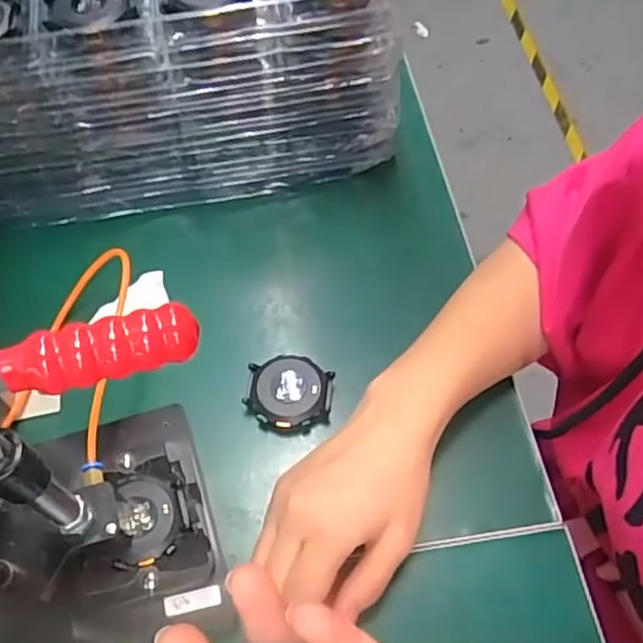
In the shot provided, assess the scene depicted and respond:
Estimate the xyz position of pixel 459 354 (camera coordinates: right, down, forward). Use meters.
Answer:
(0.079, 0.020, 0.380)

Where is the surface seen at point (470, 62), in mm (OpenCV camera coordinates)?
(356, -616, 1675)

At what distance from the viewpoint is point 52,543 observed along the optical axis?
12.12 inches

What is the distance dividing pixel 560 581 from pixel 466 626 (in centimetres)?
5.9

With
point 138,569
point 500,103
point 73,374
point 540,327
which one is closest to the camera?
point 73,374

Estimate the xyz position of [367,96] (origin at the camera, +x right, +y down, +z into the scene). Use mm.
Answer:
(30, -149, 462)

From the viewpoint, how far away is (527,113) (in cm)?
158.2

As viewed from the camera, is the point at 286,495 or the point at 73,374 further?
the point at 286,495

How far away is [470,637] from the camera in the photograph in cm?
33.5

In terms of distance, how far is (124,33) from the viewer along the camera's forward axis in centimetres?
39.6

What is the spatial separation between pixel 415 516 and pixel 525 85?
149.5 cm

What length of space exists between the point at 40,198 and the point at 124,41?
0.14 meters

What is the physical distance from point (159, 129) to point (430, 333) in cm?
22.7

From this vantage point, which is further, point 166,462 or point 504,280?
point 504,280

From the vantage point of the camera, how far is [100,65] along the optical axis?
407 mm

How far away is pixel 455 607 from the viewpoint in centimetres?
34.2

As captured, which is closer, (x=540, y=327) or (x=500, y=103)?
(x=540, y=327)

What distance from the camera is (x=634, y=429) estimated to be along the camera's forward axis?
327 millimetres

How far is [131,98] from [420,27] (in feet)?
4.72

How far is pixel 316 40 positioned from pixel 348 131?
0.249 feet

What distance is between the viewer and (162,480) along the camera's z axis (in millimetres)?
354

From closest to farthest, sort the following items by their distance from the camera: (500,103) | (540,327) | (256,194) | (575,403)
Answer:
(540,327) < (575,403) < (256,194) < (500,103)

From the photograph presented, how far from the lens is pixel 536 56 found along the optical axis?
167.6 cm
